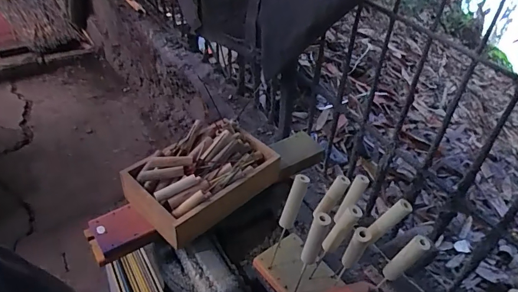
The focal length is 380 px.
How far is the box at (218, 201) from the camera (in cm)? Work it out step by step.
Endpoints: (142, 216), (257, 138)
Actual size ≈ 28.7 cm
Size in pixels = √((257 - 142)² + (216 - 138)²) = 139 px
Depth = focal length · actual size / size in pixels = 380 · 28.7 / 139 = 78.5 cm
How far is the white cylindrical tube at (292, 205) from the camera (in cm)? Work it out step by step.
Endpoints: (304, 174), (283, 229)
Actual size ≈ 8.1 cm
Size in pixels = √((304 - 283)² + (229 - 174)²) = 59 px
Depth = focal length · actual size / size in pixels = 380 · 8.1 / 59 = 52.2 cm
